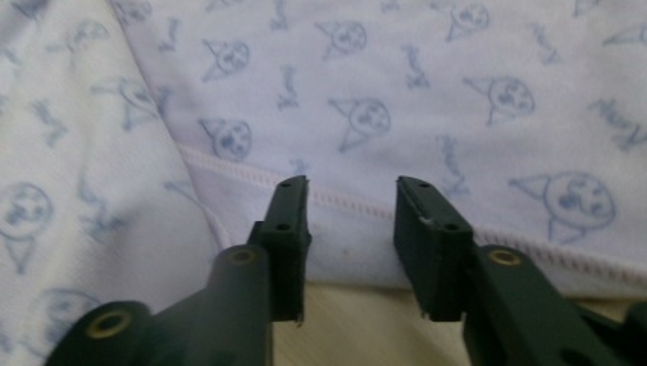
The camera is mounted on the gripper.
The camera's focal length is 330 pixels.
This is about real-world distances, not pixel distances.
Query: What's the distance between point (395,19) and point (447,90)?
Result: Estimated: 2.1 in.
Query: What depth does the camera see point (395,19) at?
Result: The depth is 6.8 in.
Query: Which one is closer up, point (447,90) or point (356,260)?
Result: Point (356,260) is closer.
Query: What is the depth value of point (174,247)?
Result: Close to 5.0 in.
Query: Report the point-to-point distance between point (588,41) and point (615,282).
Result: Roughly 4.5 in in a straight line.
